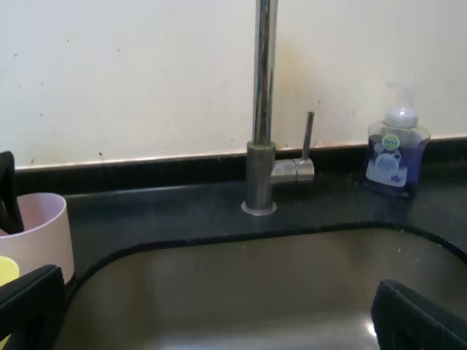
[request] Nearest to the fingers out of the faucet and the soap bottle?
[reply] the faucet
